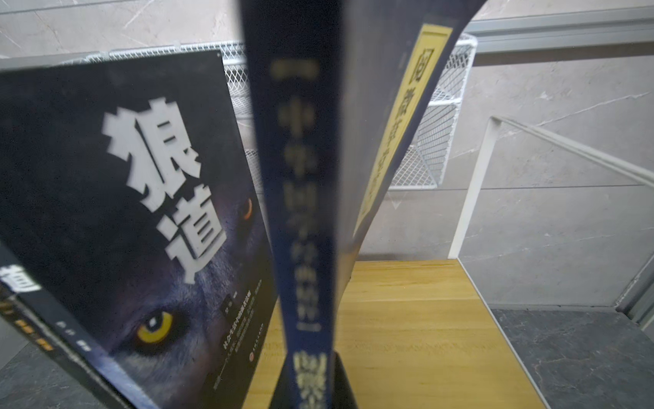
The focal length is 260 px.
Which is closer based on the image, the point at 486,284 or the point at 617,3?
the point at 617,3

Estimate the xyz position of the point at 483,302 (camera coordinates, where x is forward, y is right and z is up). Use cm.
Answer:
(25.5, 15.2, -9.0)

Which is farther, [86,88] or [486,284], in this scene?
[486,284]

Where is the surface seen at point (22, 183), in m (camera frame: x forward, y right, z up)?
(0.082, -0.102, 0.007)

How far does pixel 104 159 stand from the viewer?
0.360ft

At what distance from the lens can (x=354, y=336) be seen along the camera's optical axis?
229 mm

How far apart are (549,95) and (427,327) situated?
33.0 centimetres

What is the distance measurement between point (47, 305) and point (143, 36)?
1.207 feet

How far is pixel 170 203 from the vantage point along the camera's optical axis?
142mm

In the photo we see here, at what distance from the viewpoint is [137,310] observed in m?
0.12

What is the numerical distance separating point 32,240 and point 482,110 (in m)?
0.44

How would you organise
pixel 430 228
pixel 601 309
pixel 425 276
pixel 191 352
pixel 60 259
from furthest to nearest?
pixel 601 309 > pixel 430 228 > pixel 425 276 > pixel 191 352 > pixel 60 259

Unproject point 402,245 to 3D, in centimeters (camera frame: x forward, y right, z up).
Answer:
(47.4, 13.5, -7.2)

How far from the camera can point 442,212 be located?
0.44 meters

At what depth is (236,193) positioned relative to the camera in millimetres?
206

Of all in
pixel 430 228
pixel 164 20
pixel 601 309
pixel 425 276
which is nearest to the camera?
pixel 425 276

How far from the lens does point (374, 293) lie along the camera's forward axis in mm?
268

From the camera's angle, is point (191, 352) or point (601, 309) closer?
point (191, 352)

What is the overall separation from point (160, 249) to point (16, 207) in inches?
2.32

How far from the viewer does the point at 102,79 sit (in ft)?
0.36

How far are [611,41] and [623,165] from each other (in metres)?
0.27

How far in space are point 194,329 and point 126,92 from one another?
0.12 m

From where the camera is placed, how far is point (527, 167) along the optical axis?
15.78 inches
